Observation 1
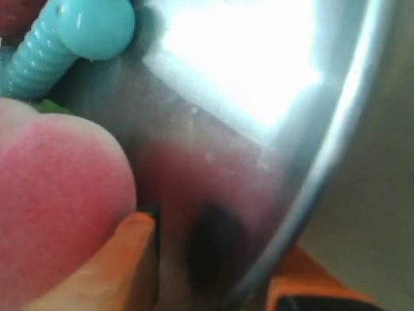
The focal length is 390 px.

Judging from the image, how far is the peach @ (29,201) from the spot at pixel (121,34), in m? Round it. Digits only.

0.07

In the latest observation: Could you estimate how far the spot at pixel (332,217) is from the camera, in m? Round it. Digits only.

0.13

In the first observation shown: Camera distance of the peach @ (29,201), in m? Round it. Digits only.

0.10

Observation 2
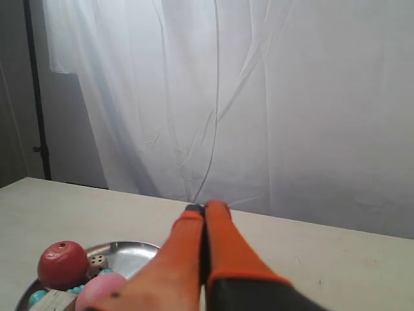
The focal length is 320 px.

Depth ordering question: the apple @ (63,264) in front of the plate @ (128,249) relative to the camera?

yes

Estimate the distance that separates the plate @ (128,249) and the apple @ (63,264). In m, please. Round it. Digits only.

0.14

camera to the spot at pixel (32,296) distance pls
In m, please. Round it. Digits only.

0.51

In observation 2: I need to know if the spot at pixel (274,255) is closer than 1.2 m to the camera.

yes

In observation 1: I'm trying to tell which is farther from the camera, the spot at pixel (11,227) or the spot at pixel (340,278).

spot at pixel (340,278)

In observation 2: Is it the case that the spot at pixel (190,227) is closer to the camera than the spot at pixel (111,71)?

yes

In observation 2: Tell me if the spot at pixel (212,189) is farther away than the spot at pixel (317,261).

yes

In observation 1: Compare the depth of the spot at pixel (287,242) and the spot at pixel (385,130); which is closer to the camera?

spot at pixel (287,242)

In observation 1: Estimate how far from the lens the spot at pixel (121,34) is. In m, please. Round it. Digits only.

0.14

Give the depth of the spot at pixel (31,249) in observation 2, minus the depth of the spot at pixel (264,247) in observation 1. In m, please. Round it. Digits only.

0.61

